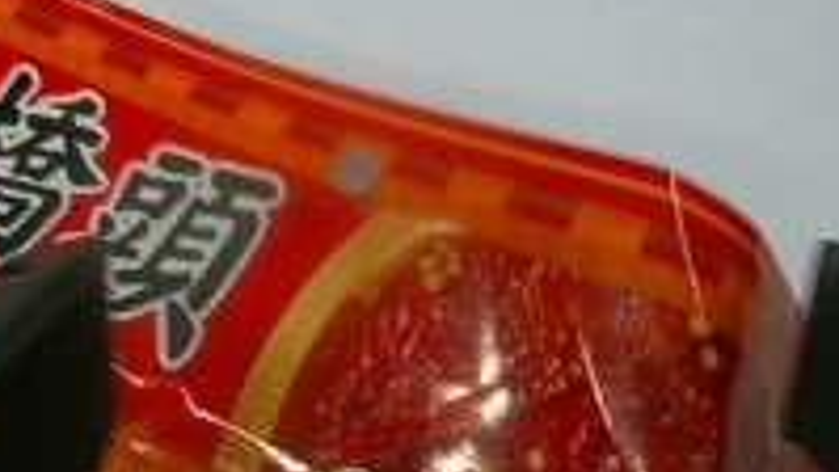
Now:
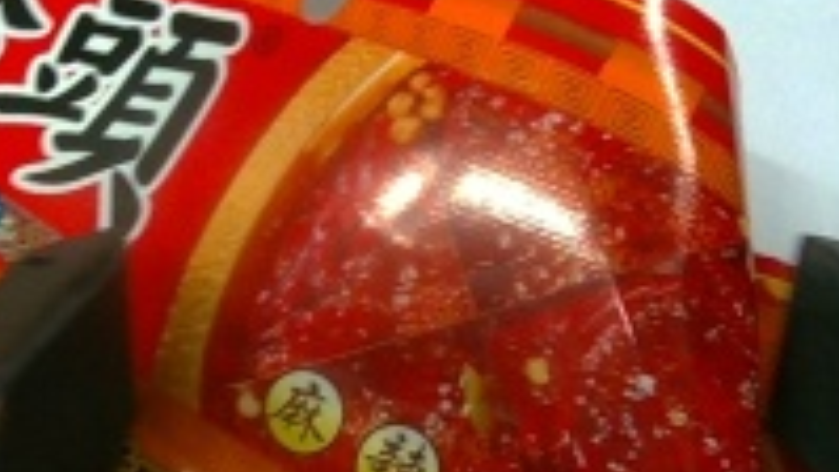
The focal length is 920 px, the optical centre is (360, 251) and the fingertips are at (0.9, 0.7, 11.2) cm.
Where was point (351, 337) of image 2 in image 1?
[393, 439]
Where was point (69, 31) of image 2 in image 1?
[123, 185]
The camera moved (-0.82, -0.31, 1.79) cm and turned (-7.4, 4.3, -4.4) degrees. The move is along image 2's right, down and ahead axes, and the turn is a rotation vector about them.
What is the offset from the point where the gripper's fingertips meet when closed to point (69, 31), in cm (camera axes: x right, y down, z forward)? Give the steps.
Same point in image 1: (123, 185)
Lens distortion: small, but the shift is too small to rely on once the turn is undone
Depth ≈ 12.3 cm
Right of the camera = (x - centre x) * depth / focal length = (69 - 360) * 12.3 / 920 = -3.9 cm
Down from the camera = (y - centre y) * depth / focal length = (31 - 251) * 12.3 / 920 = -2.9 cm
From the fingertips = (right, down, depth) - fingertips = (-3.9, -2.9, 12.3) - (0.9, 0.7, 11.2) = (-4.8, -3.6, 1.1) cm
Between the fingers? no
